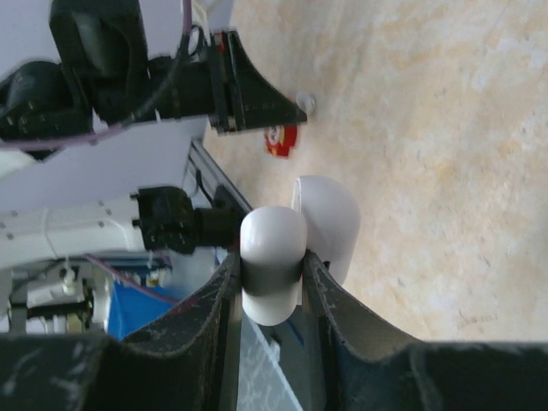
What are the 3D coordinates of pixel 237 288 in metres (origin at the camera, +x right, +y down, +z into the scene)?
(-0.011, 0.024, 0.113)

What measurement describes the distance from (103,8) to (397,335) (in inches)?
12.87

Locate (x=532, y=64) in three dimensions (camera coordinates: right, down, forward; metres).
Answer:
(0.165, -0.090, 0.237)

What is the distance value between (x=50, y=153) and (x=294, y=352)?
332 mm

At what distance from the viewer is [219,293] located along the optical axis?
3.90 inches

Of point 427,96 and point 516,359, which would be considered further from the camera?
point 427,96

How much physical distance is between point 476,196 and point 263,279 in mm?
200

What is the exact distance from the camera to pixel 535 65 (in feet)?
0.771

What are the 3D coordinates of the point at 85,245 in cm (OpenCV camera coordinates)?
(-24.2, 5.2, 49.8)

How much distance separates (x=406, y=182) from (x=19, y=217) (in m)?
0.457

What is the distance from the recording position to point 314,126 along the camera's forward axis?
44.4 centimetres

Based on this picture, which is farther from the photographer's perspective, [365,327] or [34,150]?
[34,150]

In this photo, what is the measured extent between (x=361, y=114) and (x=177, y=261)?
2.023ft

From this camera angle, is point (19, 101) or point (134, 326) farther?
point (134, 326)

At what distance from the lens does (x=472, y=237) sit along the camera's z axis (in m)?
0.266

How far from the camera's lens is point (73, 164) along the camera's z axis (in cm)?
74.9

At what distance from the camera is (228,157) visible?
66.1cm

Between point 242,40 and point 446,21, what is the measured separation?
1.365 feet

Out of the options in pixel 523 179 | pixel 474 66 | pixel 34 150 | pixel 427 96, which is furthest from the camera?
pixel 34 150

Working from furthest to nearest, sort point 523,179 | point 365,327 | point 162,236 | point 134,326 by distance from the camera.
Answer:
point 134,326 → point 162,236 → point 523,179 → point 365,327

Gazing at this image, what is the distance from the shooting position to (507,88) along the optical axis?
0.250 metres

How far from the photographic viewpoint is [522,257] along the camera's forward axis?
236mm

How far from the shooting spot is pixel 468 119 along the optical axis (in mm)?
273
